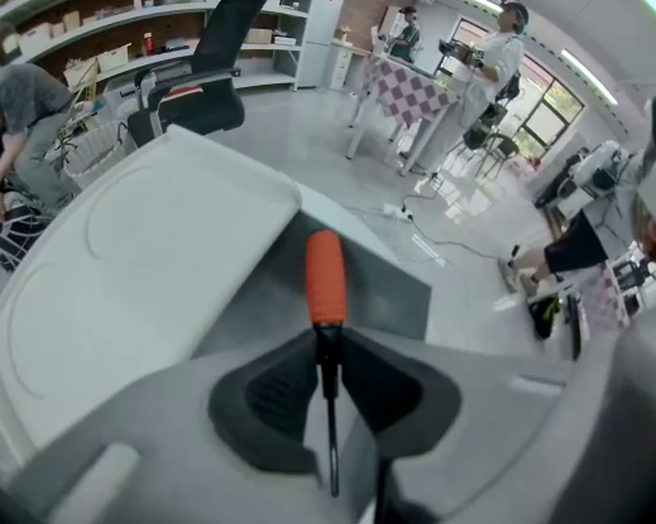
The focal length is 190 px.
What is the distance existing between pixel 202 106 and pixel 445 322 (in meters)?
1.658

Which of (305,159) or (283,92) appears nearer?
(305,159)

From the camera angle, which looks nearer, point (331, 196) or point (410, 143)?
point (331, 196)

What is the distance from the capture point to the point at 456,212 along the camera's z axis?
4.819ft

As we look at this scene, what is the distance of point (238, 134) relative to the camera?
47.80 inches

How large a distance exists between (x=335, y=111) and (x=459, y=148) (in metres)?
2.168

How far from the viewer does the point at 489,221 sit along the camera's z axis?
63.06 inches

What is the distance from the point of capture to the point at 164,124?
518mm

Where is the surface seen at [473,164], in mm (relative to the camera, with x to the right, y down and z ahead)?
(2216, -1386, 2243)

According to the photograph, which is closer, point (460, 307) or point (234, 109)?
point (234, 109)

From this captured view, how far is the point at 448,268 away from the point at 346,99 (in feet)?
8.409

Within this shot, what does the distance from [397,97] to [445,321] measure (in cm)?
139.1

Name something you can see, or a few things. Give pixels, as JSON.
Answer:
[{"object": "screwdriver", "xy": [325, 283]}]

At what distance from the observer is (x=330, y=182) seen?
1.202m

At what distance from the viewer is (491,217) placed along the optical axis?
5.409 ft

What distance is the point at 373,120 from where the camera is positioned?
6.285 ft

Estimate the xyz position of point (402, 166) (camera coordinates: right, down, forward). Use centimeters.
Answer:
(69.7, -86.6, 155.2)

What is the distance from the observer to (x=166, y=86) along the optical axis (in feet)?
1.090
